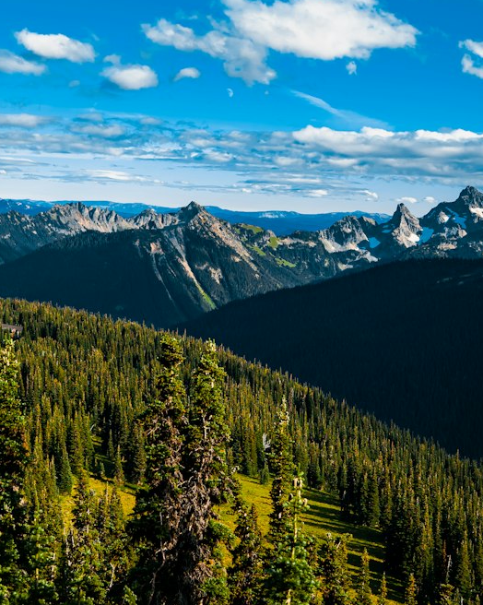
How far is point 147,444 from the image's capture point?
26930 mm

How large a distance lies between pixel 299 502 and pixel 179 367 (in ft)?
25.3

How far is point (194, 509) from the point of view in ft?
87.1

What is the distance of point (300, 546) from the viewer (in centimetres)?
2418

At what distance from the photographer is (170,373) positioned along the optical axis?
2772 cm

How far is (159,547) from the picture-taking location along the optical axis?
86.9 ft

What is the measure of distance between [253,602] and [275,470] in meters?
9.81

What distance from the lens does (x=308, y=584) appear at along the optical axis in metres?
22.8

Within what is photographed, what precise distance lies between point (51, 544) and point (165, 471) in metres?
12.0

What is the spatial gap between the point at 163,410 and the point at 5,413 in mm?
8814

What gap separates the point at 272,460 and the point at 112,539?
1658 inches

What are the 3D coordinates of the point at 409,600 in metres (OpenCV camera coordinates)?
(18.29, 32.72, 73.37)

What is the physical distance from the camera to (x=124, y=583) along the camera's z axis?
2683 centimetres

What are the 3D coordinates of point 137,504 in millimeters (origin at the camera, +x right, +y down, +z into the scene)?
(-4482, 8628, 27523)

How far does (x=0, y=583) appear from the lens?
894 inches

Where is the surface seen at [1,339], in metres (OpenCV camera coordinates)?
(-13.65, 2.13, 35.58)

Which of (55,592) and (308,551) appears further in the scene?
(308,551)

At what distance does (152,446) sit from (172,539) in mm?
3754

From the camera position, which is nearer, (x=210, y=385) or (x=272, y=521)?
(x=210, y=385)

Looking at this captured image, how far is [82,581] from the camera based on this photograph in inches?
1051
